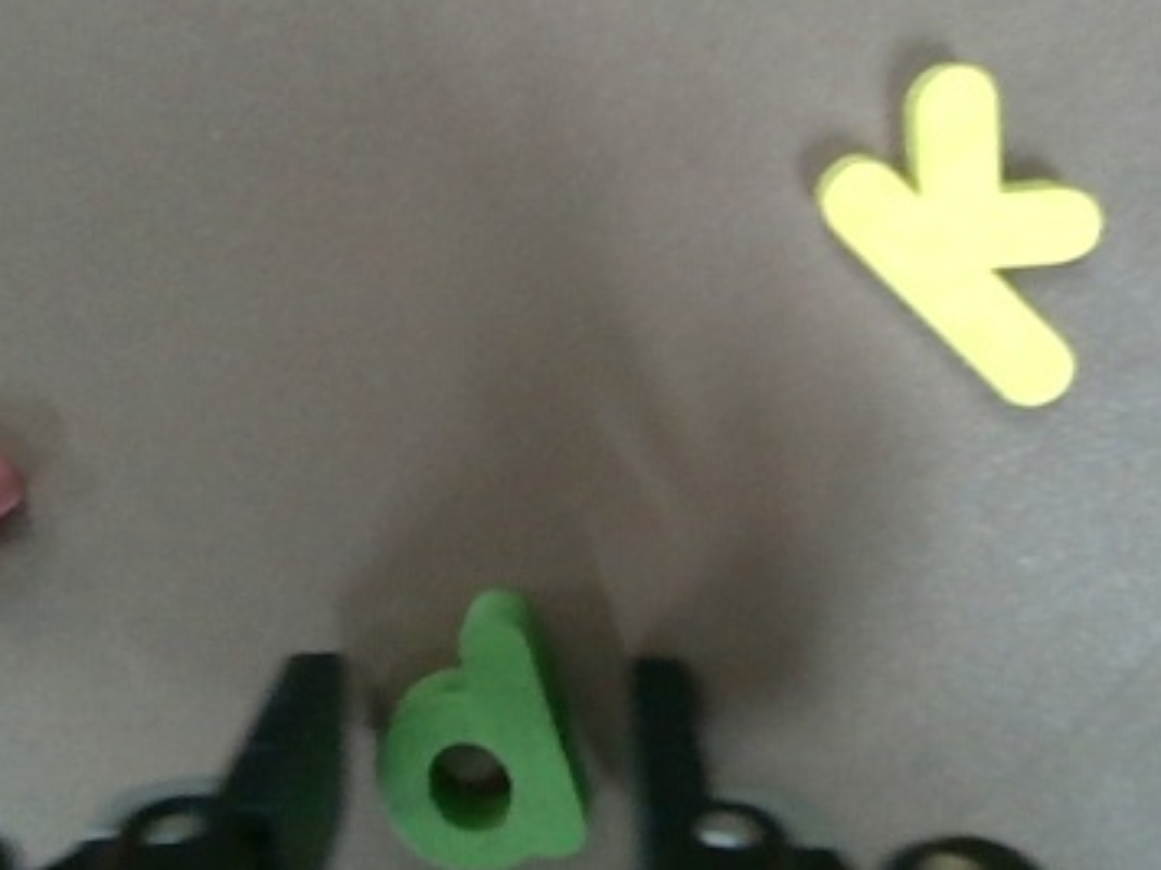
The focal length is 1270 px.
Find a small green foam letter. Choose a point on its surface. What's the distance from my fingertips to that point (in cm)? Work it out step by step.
Where the fingertips would meet: pixel (477, 774), depth ≈ 16.4 cm
Small green foam letter: pixel (475, 757), depth ≈ 15.8 cm
Ahead = object depth − fingertip depth = 15.8 − 16.4 = -0.6 cm
Right of the fingertips ≈ 0.0 cm
Down from the fingertips ≈ -0.4 cm
Total distance = √(ahead² + right² + down²) = √((-0.6)² + 0.0² + (-0.4)²) = 0.7 cm
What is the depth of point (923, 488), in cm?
14.5
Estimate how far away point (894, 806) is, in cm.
15.4
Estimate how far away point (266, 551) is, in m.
0.158
